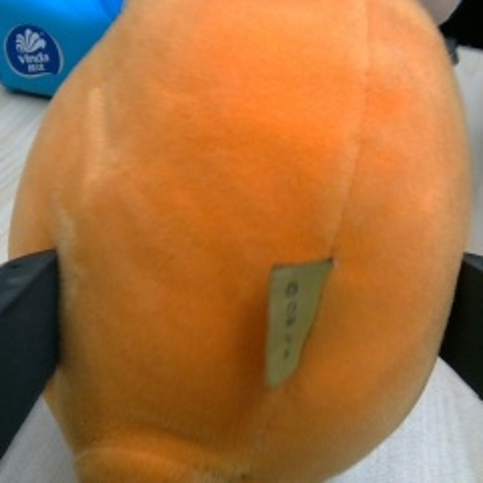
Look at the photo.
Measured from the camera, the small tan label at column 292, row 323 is 6.5 centimeters away.
